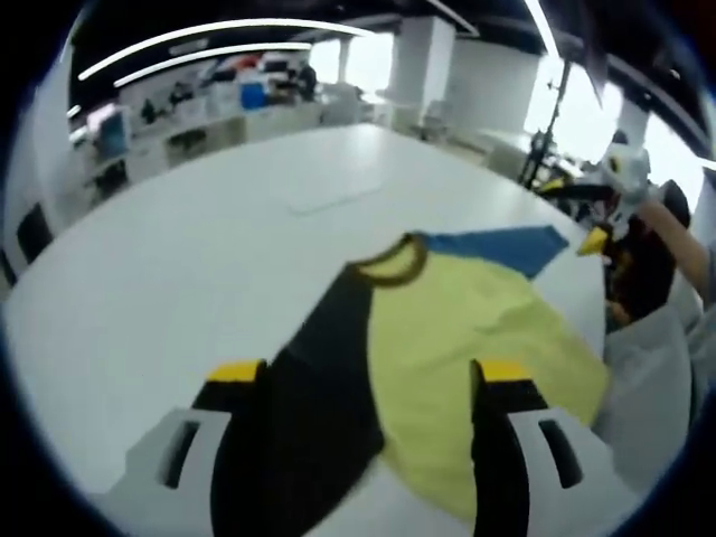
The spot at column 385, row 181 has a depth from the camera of five hundred fifty-five millimetres.
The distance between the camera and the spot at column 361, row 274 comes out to three hundred fourteen millimetres.
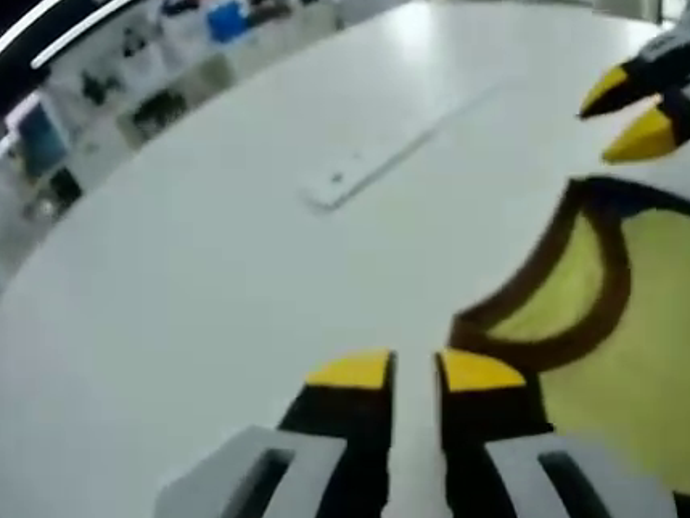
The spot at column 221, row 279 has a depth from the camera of two hundred seventy-six millimetres.
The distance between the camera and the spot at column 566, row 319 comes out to one hundred fifty-two millimetres.
